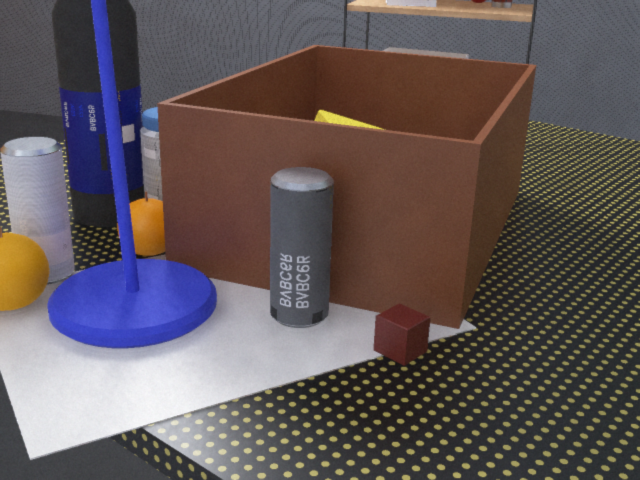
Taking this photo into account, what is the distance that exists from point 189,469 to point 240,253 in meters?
0.26

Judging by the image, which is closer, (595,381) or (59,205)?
(595,381)

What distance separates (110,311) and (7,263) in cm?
9.6

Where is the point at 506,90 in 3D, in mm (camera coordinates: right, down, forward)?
(239, -191, 969)

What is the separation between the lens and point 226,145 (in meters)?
0.69

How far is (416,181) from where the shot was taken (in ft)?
2.09

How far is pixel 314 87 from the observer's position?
3.458 feet

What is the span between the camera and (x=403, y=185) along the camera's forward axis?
644 mm

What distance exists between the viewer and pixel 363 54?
1019mm

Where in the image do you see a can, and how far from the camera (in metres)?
[300,246], 0.632 metres

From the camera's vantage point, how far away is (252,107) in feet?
2.88

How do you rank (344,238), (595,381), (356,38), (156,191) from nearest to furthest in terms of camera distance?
1. (595,381)
2. (344,238)
3. (156,191)
4. (356,38)

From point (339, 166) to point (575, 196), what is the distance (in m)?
0.48

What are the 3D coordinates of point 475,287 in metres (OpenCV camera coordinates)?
(0.151, 0.046, 0.737)

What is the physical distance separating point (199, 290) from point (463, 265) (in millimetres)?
237

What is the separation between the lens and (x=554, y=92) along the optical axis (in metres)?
3.61

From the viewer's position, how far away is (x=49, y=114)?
441.9 centimetres

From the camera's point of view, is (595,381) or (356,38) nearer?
(595,381)
